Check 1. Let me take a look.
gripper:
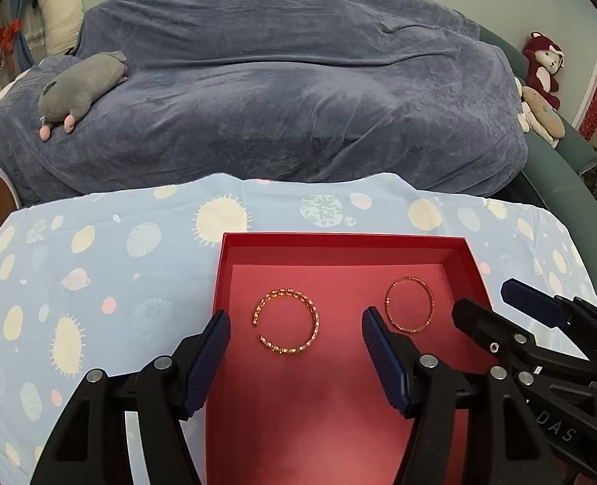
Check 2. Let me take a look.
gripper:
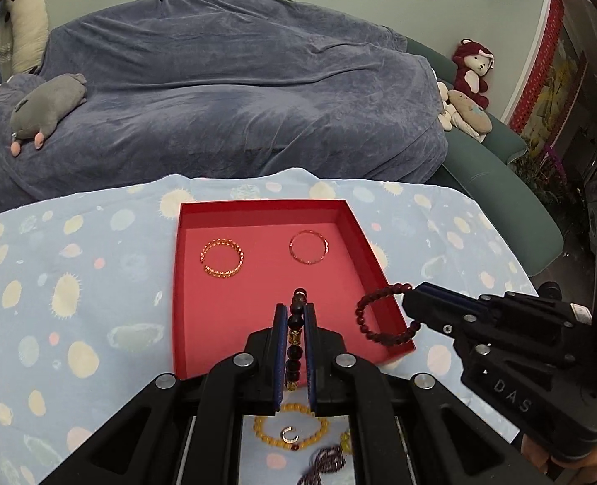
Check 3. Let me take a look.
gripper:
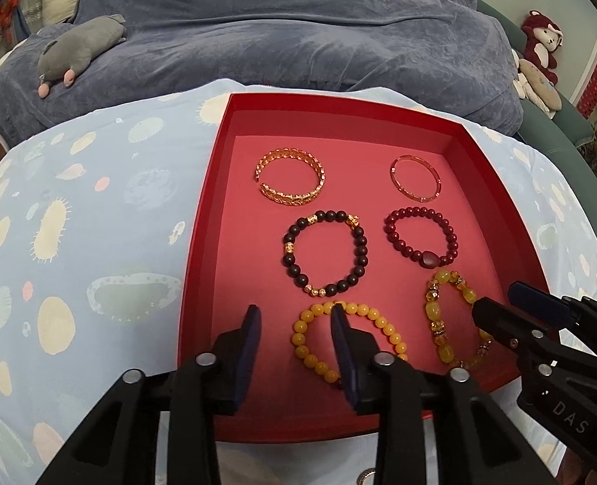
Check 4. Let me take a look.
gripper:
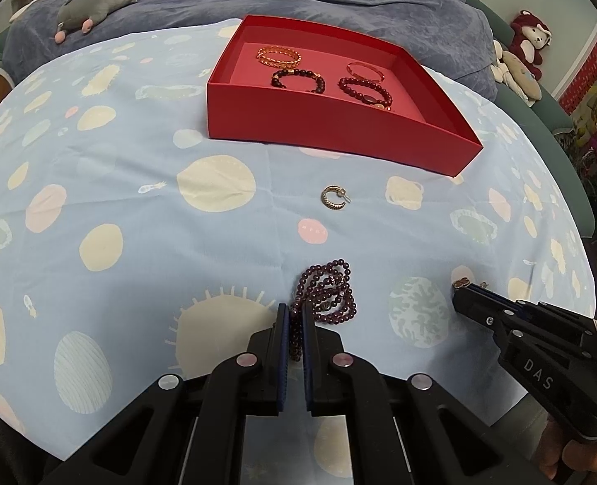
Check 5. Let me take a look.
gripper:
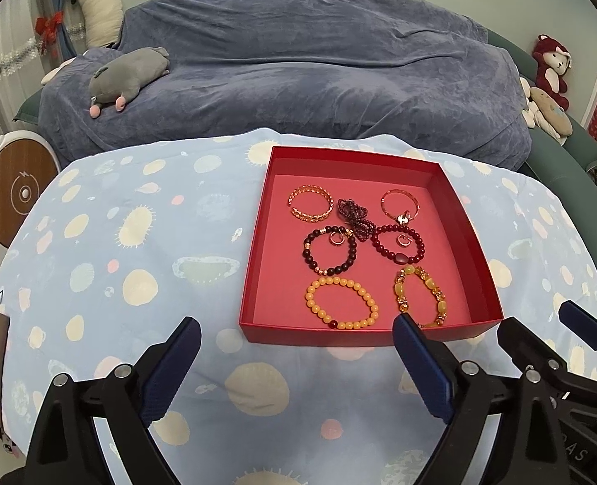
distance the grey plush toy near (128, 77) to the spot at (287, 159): 88.5 centimeters
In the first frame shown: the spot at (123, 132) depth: 56.3 centimeters
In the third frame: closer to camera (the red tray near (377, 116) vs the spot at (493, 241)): the spot at (493, 241)
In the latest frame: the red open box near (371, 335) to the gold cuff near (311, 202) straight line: 19.2 centimeters
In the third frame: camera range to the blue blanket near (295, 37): 57.4 centimeters
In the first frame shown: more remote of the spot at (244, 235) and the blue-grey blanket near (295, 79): the blue-grey blanket near (295, 79)
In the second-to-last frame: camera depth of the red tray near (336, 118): 16.6 centimeters
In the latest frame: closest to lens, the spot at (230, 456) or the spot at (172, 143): the spot at (230, 456)
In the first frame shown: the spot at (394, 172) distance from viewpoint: 77.8 centimeters
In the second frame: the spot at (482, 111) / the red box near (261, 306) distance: 201.6 centimeters
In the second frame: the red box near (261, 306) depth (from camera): 29.3 centimeters
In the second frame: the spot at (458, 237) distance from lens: 47.6 centimeters
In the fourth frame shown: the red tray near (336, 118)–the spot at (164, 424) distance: 19.1 centimeters
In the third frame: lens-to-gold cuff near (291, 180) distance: 20.4 centimeters
